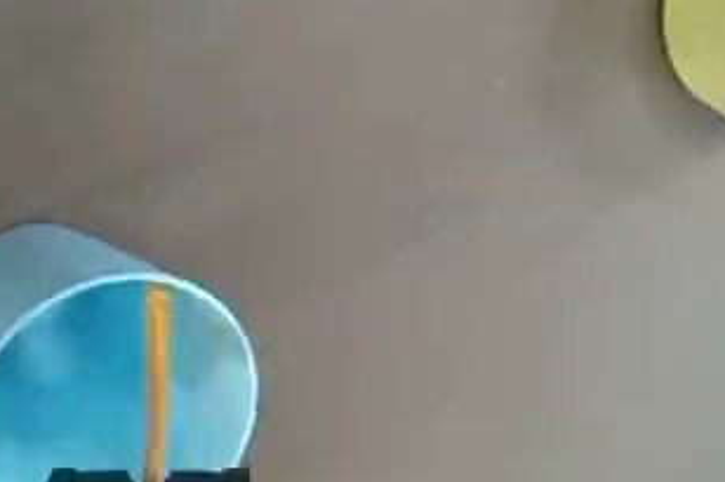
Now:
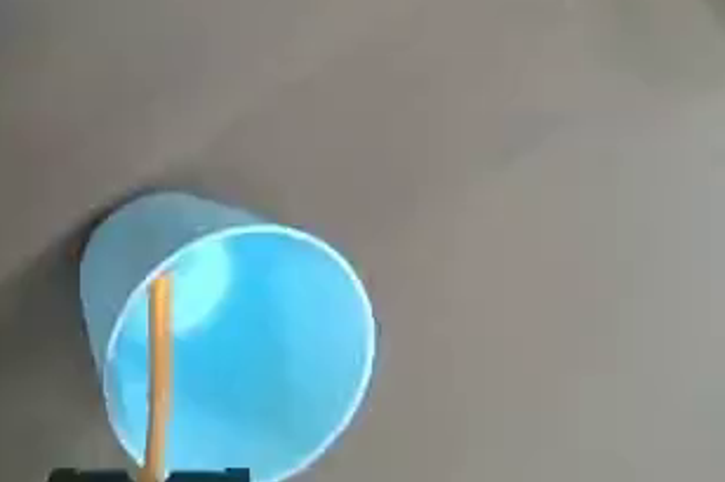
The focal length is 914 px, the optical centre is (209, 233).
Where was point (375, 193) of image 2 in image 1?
[278, 259]
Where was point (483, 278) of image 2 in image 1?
[389, 362]
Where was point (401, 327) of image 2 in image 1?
[295, 404]
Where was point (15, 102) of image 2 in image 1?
out of view
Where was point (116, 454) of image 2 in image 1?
out of view
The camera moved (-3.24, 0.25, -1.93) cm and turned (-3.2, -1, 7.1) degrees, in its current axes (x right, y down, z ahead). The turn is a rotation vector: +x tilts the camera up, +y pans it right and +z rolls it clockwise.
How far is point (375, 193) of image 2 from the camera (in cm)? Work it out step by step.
Same point in image 1: (278, 259)
Lens distortion: small
Corrected for the turn = (278, 259) rotated by (3.2, 1, -7.1) degrees = (294, 198)
Disparity in x = 294 - 375 = -81 px
Pixels from centre = 294 - 209 = 85 px
Depth = (focal length * move right - pixels from centre * move ahead) / disparity = (914 * (-3.24) - 85 * (-1.93)) / (-81) = (-2961.36 - (-164.05)) / (-81) = -2797.31 / (-81) = 34.5 cm
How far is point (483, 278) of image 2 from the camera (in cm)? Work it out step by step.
Same point in image 1: (389, 362)
Lens distortion: small
Corrected for the turn = (389, 362) rotated by (3.2, 1, -7.1) degrees = (416, 287)
Disparity in x = 416 - 483 = -67 px
Pixels from centre = 416 - 209 = 207 px
Depth = (focal length * move right - pixels from centre * move ahead) / disparity = (914 * (-3.24) - 207 * (-1.93)) / (-67) = (-2961.36 - (-399.51)) / (-67) = -2561.85 / (-67) = 38.2 cm
